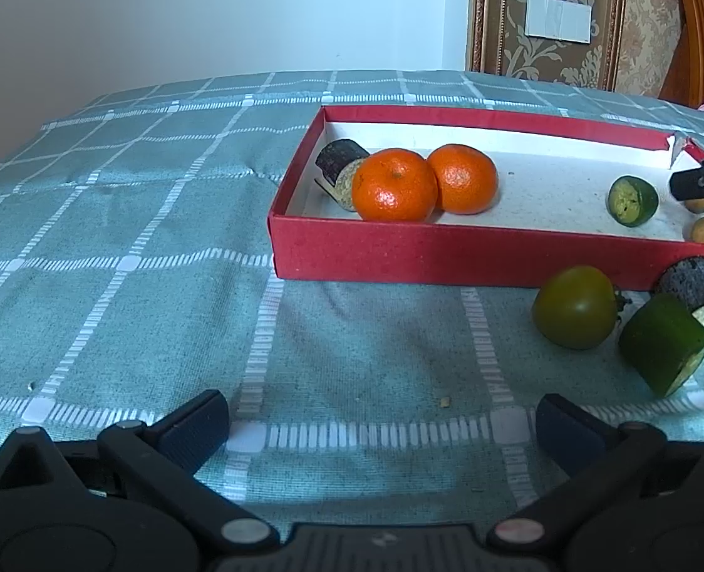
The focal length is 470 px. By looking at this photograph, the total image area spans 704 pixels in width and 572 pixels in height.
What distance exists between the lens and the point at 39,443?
0.256 ft

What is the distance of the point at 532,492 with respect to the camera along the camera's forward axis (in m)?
0.12

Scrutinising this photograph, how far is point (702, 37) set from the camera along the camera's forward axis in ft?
2.56

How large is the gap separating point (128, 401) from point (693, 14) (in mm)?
1310

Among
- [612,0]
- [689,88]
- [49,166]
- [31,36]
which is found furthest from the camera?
[689,88]

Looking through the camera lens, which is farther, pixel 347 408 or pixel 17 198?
pixel 17 198

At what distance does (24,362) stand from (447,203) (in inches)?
8.98

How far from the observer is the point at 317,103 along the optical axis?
471 millimetres

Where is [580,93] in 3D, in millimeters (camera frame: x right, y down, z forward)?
(323, -276, 568)

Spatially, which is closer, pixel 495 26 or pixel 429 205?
pixel 429 205

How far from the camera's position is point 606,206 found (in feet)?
0.90

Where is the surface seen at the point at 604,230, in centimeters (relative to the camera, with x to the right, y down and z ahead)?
(15.1, -3.4, 25.0)

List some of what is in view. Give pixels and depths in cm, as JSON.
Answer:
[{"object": "green tomato", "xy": [576, 307], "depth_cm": 16.3}]

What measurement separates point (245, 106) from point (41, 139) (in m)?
0.26

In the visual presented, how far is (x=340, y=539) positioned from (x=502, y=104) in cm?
49.7

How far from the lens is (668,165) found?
33.0 cm

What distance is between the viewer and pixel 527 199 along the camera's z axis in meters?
0.28

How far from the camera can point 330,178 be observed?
0.26m
